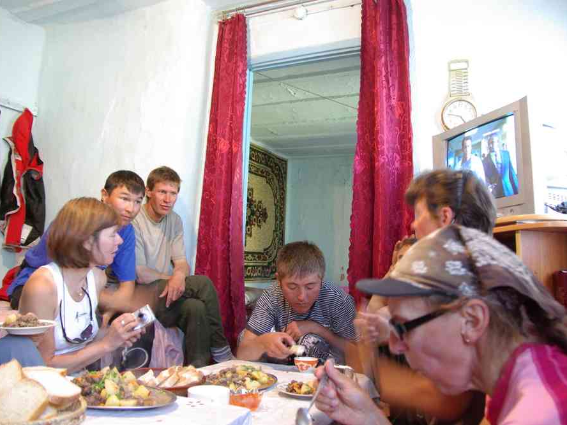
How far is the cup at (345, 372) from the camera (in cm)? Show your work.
Endpoints: (334, 365), (356, 378)
Actual size ≈ 8.3 cm
Size in the image = √((356 − 334)² + (378 − 365)²) = 26 px
Focal length ≈ 480 px
Depth = focal length × actual size / size in the image = 480 × 8.3 / 26 = 153.2 cm
